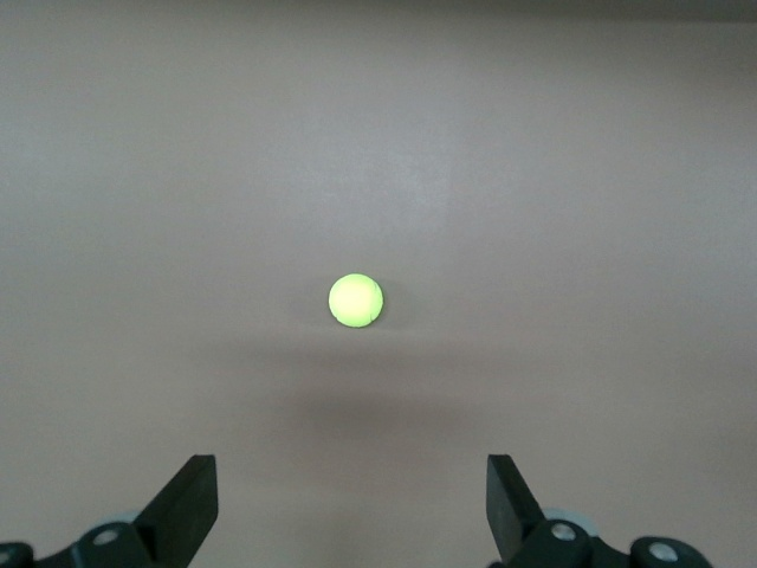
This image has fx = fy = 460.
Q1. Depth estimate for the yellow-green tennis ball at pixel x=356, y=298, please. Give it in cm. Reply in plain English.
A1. The depth of the yellow-green tennis ball at pixel x=356, y=298 is 54.9 centimetres.

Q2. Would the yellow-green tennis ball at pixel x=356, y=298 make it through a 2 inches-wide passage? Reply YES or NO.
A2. NO

